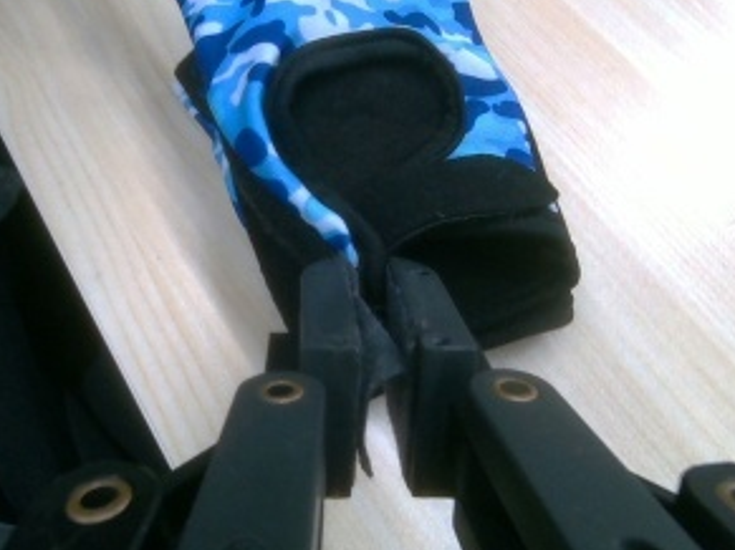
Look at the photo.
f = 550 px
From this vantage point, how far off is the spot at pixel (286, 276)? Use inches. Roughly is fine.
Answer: 4 inches.
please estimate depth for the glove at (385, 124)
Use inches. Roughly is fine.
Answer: 5 inches.
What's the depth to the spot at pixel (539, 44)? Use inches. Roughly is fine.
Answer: 7 inches.
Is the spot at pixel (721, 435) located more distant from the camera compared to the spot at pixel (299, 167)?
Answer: Yes.
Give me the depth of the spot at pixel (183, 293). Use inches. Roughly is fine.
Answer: 5 inches.
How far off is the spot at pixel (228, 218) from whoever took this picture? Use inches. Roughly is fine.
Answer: 6 inches.
